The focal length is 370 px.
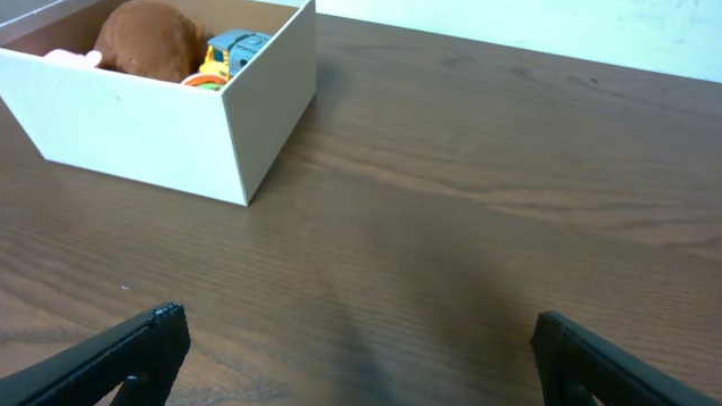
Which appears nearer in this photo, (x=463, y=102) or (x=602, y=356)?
(x=602, y=356)

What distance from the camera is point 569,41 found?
0.522 meters

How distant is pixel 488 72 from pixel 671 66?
270 mm

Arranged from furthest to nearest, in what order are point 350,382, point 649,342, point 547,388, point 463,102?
point 463,102 → point 649,342 → point 350,382 → point 547,388

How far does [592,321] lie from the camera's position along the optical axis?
0.250 meters

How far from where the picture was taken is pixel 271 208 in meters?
0.296

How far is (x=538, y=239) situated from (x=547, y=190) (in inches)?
2.50

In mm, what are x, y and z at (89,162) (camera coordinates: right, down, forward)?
(-223, -34, 297)

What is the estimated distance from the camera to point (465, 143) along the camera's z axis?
375 millimetres

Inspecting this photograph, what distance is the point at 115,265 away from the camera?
250 millimetres

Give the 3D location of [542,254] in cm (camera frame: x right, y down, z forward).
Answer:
(14.1, 4.0, 28.7)

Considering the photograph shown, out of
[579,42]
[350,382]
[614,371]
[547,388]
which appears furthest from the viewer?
[579,42]

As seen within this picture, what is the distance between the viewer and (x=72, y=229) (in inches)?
10.52

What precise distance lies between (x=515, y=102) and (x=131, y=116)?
0.394 m

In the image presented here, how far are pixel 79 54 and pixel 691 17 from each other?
69.1cm

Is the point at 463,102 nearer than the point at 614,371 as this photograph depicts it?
No

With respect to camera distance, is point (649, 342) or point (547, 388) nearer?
point (547, 388)

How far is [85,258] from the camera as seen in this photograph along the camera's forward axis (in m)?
0.251

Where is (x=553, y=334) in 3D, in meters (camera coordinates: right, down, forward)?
(0.045, 0.031, 0.087)

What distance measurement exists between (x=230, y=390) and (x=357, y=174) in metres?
0.195

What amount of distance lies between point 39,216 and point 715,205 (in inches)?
22.57

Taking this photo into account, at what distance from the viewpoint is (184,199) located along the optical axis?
295mm

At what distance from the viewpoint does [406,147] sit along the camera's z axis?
36.3 centimetres
